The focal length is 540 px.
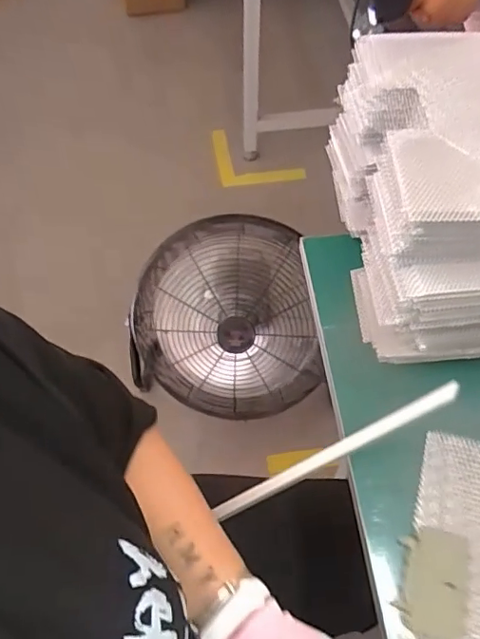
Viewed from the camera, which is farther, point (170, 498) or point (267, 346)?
point (267, 346)

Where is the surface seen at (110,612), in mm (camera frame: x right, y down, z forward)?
(-67, 153, 268)

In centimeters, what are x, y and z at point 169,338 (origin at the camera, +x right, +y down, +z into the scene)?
(-14.7, 4.5, 112.7)

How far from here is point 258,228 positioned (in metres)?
1.093

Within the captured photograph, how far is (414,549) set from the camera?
45.7cm

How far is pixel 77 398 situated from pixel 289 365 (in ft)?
2.715

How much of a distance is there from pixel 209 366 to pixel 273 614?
0.775 m

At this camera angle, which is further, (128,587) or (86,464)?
(86,464)

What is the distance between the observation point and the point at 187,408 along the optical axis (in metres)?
1.197

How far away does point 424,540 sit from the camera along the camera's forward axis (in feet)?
1.511

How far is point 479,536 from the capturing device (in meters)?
0.470

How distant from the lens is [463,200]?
1.430ft

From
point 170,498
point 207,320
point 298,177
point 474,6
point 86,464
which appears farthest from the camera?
point 298,177

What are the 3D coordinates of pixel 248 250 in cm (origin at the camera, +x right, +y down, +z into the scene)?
(1.7, -13.3, 108.8)

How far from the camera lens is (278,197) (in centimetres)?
182.6

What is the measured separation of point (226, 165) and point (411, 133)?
140.0cm

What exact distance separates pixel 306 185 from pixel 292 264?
76.3 cm

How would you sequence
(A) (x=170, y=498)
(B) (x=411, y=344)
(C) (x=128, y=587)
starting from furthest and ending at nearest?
(B) (x=411, y=344) > (A) (x=170, y=498) > (C) (x=128, y=587)

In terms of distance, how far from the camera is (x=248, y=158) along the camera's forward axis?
181.8 centimetres

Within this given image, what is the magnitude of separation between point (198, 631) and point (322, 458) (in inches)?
7.14

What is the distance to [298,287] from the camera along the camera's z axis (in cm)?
107.9

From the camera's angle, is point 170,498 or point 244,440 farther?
point 244,440

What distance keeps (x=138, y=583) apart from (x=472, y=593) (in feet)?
1.015
